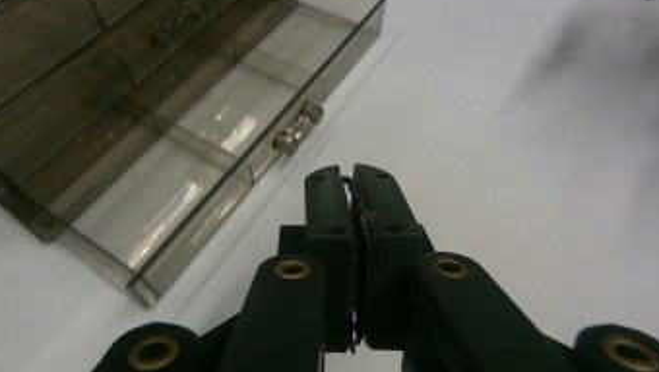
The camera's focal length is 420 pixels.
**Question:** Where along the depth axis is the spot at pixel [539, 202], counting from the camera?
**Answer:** 8.7 in from the camera.

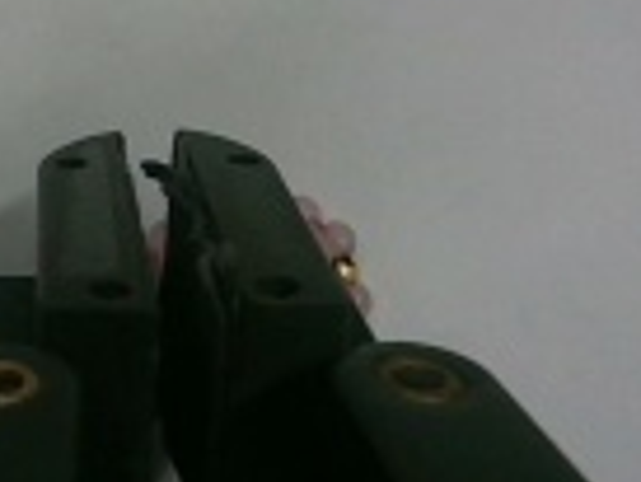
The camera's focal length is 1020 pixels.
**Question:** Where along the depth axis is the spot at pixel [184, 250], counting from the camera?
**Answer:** 3.5 in from the camera.

